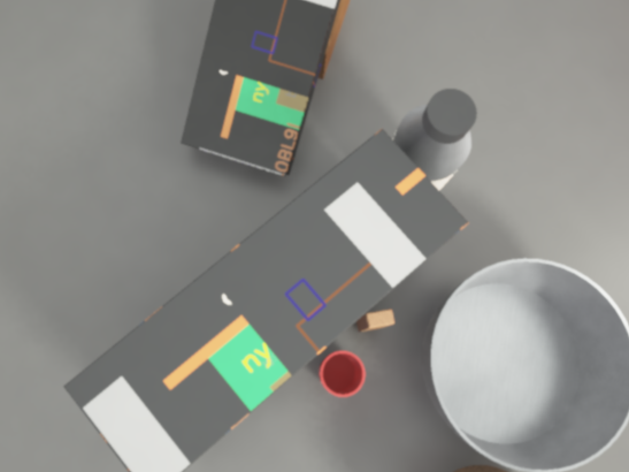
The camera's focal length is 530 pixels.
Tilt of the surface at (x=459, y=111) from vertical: 90°
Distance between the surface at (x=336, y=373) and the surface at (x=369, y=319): 6.7 centimetres
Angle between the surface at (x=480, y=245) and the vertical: 90°
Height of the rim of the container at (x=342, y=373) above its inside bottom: 3.9 centimetres
